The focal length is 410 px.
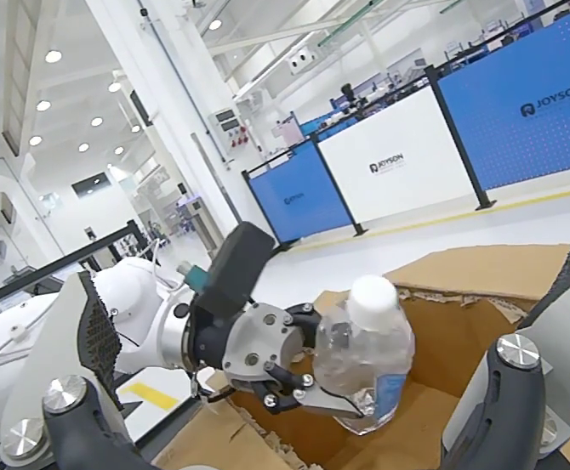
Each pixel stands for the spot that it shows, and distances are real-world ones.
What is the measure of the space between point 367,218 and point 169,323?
3798 mm

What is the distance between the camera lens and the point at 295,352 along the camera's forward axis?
1.194 ft

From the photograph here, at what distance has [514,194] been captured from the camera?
10.097 ft

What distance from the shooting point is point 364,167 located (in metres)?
3.842

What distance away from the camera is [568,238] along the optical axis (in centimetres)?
205.1

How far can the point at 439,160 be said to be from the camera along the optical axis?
3.288 m

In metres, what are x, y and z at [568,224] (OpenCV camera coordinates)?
(1.595, -0.051, 2.187)

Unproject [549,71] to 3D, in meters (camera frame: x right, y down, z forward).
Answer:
(1.667, -1.052, 2.451)

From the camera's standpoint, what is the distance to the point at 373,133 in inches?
141.77

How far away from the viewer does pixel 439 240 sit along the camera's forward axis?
9.721 feet

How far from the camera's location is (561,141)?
257.9cm

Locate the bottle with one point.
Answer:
(363,359)
